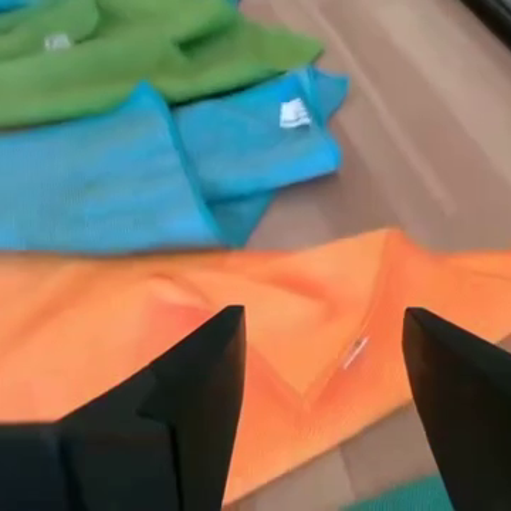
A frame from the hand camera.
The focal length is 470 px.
The arm's lateral step to align the jaws with the big blue towel at (142,178) is 110 mm left.
The end effector points straight at the white tag at (294,114) after shifting 8 mm left and 33 mm up.
To aim the arm at the green towel at (48,63), jog it 205 mm left and 72 mm up.
